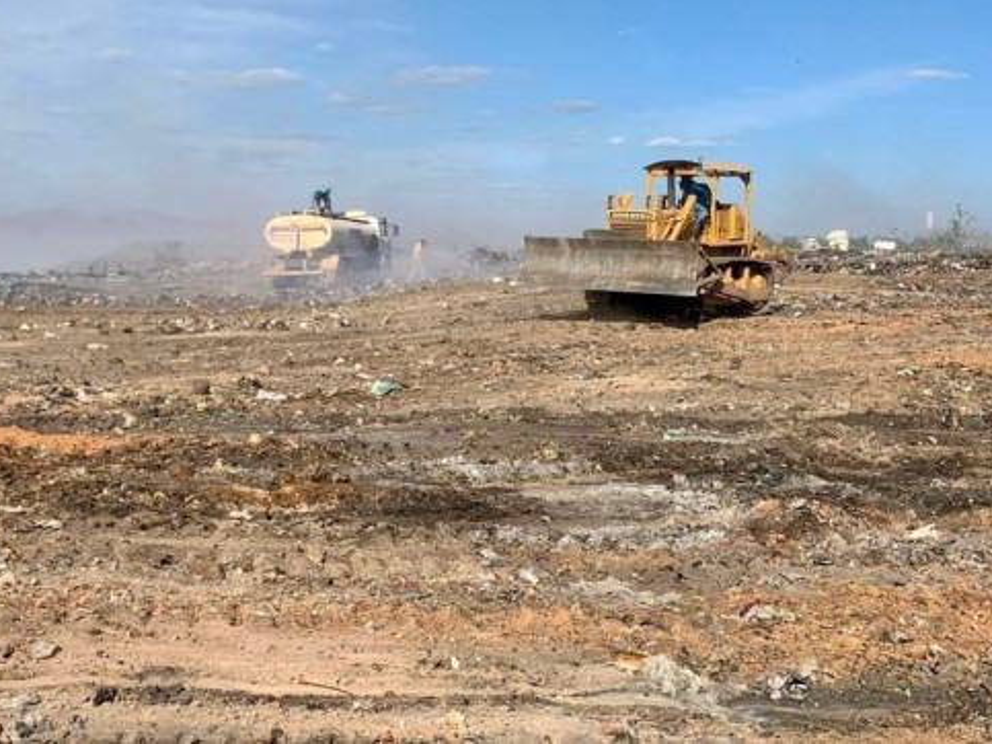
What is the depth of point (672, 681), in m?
4.10
